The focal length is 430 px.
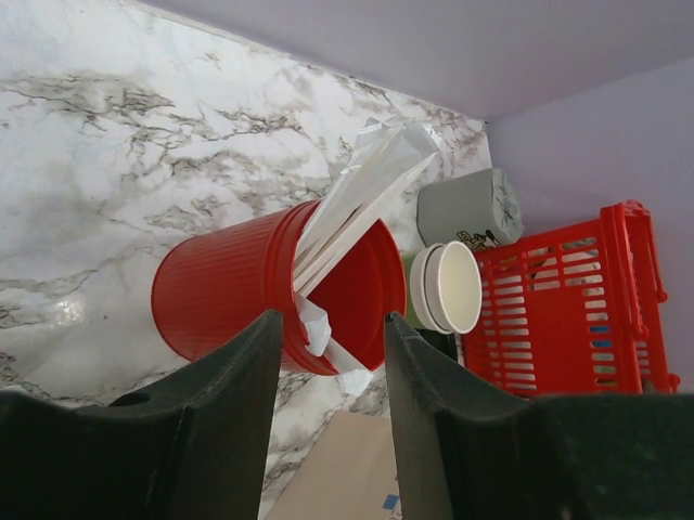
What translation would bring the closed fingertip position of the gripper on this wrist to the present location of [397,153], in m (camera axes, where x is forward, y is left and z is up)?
(0.033, -0.027, 0.067)

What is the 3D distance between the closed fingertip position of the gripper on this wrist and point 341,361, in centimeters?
4.8

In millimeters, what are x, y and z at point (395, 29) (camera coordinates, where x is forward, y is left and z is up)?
(450, -48, 252)

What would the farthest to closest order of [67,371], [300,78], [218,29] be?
1. [300,78]
2. [218,29]
3. [67,371]

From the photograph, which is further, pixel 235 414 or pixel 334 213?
pixel 334 213

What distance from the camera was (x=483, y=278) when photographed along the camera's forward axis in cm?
62.6

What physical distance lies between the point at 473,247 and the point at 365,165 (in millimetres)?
429

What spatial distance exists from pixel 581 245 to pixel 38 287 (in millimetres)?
552

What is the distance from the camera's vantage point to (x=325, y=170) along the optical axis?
0.471m

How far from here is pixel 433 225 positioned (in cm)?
58.9

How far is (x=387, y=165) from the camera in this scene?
7.35 inches

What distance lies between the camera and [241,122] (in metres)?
0.391

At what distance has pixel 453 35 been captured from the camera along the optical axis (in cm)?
48.2

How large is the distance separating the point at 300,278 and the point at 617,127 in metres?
0.743

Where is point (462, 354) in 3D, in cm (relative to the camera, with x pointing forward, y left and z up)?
(66.0, -17.5, -14.0)

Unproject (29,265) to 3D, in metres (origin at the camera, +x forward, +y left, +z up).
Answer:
(0.257, 0.196, 0.000)

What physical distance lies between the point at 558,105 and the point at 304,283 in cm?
74.7

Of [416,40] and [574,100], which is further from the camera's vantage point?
[574,100]

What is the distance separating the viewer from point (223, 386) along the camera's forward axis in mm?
81

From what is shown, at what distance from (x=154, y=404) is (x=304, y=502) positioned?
347 millimetres

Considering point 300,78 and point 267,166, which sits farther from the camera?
point 300,78

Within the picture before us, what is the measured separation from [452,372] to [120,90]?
32.9 centimetres

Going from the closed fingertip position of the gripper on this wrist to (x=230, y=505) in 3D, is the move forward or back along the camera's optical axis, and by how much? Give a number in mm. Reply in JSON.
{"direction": "back", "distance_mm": 68}

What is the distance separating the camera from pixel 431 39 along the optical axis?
0.482 metres

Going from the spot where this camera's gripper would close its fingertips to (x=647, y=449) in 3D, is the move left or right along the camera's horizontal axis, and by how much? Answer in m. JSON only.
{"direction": "right", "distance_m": 0.029}

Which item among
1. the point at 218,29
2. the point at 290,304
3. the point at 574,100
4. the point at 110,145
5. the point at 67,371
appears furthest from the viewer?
the point at 574,100

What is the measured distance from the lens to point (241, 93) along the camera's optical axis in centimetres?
39.5
